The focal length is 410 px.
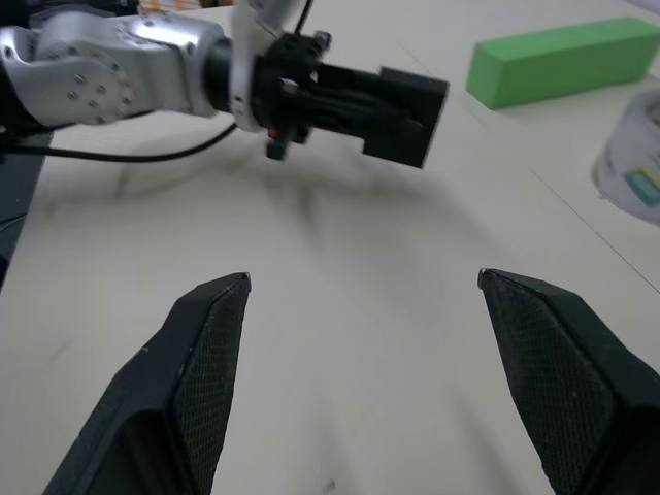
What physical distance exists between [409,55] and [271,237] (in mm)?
322

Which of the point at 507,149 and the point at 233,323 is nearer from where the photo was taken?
the point at 233,323

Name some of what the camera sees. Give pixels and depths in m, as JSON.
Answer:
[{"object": "box", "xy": [562, 64], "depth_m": 0.387}]

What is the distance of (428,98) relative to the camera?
23.4 cm

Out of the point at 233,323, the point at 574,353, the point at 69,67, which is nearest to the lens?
the point at 574,353

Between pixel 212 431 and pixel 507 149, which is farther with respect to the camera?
pixel 507 149

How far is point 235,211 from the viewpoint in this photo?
29.3 cm

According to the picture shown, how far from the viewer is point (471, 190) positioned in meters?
0.314

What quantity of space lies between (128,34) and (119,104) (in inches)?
1.71

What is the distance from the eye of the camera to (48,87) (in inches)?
9.82

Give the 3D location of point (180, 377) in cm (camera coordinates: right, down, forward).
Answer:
(-2.2, 2.0, 6.1)

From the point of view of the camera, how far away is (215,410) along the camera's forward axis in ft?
0.246

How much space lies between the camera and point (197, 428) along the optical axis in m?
0.066

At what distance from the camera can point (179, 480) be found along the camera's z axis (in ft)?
0.206

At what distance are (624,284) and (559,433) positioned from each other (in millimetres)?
241

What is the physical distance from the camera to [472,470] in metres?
0.172

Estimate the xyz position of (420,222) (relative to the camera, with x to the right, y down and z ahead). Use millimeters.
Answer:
(68, -18, 288)

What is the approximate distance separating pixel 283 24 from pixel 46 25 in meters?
0.148
